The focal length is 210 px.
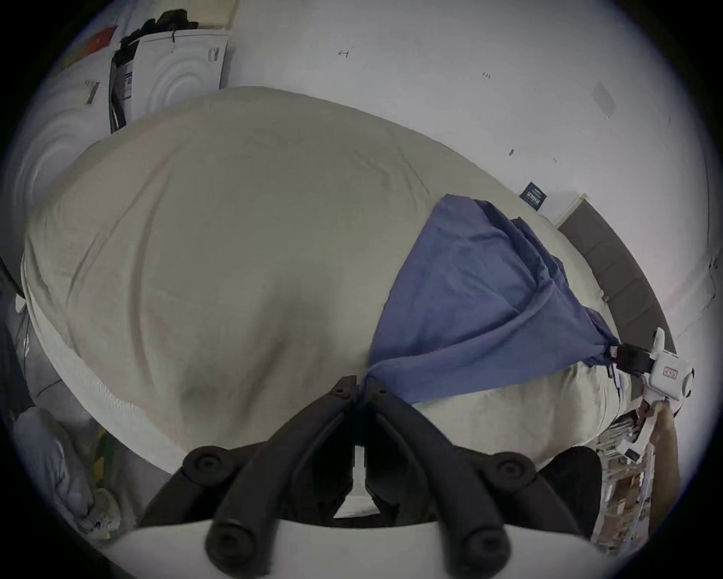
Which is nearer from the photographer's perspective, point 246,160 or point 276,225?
point 276,225

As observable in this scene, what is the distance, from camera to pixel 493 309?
206mm

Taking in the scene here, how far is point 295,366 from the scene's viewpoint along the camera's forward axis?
0.417 feet

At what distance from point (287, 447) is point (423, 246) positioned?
22.4cm

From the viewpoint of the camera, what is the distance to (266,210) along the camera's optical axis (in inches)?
7.27

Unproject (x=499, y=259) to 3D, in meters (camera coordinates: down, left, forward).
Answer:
(-0.044, -0.199, 0.267)

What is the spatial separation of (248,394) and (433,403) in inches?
5.42

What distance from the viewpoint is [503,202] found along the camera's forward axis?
54.4cm

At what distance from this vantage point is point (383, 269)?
195 mm

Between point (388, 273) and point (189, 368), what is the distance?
6.89 inches

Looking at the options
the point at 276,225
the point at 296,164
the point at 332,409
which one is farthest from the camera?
the point at 296,164

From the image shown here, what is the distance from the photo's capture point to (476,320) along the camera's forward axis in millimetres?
195

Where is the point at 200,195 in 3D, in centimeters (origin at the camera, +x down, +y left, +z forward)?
(-9.9, 16.9, 16.6)

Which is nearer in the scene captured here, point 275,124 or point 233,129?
point 233,129

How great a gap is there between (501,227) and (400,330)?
296 millimetres

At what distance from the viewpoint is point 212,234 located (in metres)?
0.151

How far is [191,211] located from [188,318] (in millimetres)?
114

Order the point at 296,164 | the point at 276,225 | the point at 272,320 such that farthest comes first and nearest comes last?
the point at 296,164 → the point at 276,225 → the point at 272,320

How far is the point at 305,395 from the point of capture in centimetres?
12.0

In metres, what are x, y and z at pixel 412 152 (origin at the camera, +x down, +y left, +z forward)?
(-0.343, -0.126, 0.452)

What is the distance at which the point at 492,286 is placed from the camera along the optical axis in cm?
23.2

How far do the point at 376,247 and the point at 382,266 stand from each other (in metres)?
0.023

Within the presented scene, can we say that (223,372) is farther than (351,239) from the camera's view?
No
